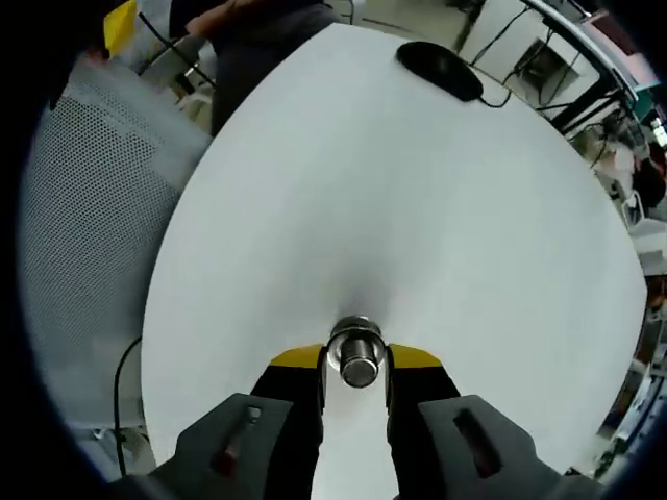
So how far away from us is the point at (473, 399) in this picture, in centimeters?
Its depth is about 5.3 centimeters.
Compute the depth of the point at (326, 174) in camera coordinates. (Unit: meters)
It's about 0.176 meters away.
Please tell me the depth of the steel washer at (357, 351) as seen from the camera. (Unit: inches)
Approximately 4.0 inches.
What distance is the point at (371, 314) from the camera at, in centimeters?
Its depth is about 16.4 centimeters.
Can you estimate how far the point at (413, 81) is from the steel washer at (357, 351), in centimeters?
Best guess: 26.7 centimeters.
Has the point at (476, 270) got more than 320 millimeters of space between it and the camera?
No
